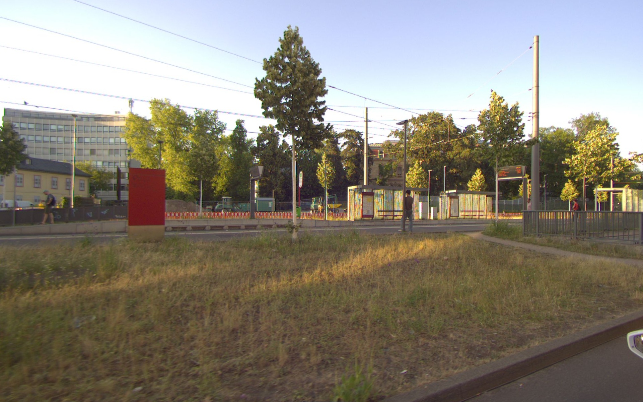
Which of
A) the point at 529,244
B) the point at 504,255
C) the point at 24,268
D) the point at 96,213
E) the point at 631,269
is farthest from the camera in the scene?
the point at 96,213

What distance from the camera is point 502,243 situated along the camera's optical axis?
11.7 m

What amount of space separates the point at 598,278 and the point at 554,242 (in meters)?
5.53

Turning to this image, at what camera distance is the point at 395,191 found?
97.8 feet

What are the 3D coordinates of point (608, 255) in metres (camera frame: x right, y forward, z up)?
(8.70, 10.10, -1.52)

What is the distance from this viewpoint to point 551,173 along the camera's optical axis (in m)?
77.5

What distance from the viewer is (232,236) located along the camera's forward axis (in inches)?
393

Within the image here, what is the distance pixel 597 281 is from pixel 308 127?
24.3ft

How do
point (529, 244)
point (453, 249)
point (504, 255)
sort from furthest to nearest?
point (529, 244) > point (453, 249) > point (504, 255)

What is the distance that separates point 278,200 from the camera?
68.3 metres

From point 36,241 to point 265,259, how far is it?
21.1 ft

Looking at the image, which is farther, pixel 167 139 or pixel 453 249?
pixel 167 139

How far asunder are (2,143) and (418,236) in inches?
837

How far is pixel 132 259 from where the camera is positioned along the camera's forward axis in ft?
22.5

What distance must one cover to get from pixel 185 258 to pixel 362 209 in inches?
841

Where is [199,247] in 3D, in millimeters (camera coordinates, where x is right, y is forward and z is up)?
(-3125, 8288, -1064)

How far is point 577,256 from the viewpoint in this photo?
9383 mm

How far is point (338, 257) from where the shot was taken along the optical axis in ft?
26.4

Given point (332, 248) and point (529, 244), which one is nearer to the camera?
point (332, 248)

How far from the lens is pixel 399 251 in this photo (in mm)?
8889

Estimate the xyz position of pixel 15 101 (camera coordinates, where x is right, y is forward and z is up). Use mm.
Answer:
(-12718, 13601, 4038)

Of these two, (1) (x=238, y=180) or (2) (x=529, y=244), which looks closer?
(2) (x=529, y=244)

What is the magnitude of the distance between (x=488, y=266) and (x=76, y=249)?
9.61 meters
